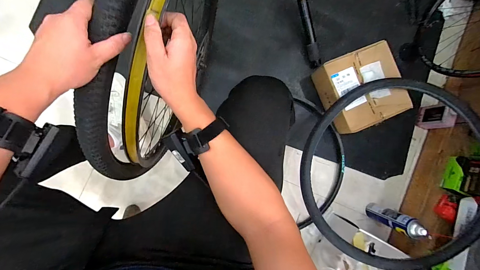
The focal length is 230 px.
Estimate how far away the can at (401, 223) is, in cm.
85.3
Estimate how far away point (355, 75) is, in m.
0.831
